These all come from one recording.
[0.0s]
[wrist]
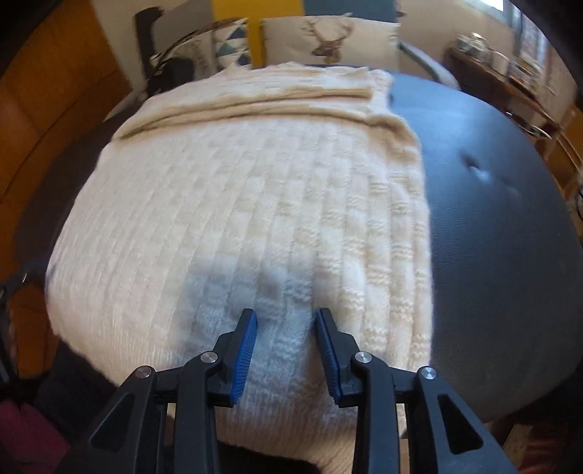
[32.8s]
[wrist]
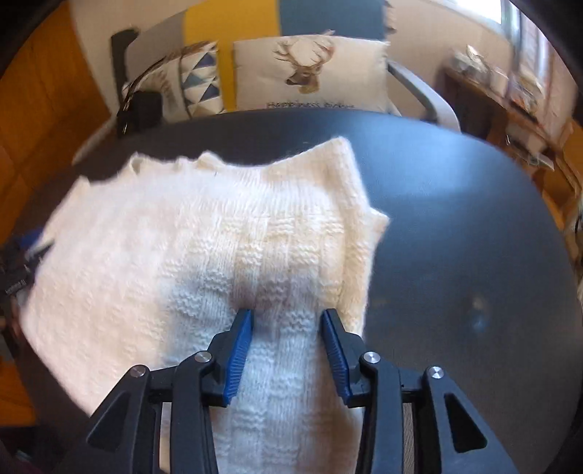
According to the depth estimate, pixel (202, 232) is 15.3 cm from the camera.
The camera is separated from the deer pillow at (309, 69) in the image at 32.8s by 49.9 cm.
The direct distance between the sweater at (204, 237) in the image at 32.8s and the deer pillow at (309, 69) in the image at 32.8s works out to 64.8 cm.
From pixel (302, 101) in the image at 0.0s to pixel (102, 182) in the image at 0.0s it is 27.1 cm.
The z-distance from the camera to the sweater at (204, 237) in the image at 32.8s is 15.0 cm.
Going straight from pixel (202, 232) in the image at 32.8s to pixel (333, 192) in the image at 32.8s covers 9.9 cm.
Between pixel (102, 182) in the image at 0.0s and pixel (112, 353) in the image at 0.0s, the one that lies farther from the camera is pixel (102, 182) in the image at 0.0s.
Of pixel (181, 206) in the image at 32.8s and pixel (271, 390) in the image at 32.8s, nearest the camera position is pixel (271, 390) in the image at 32.8s.
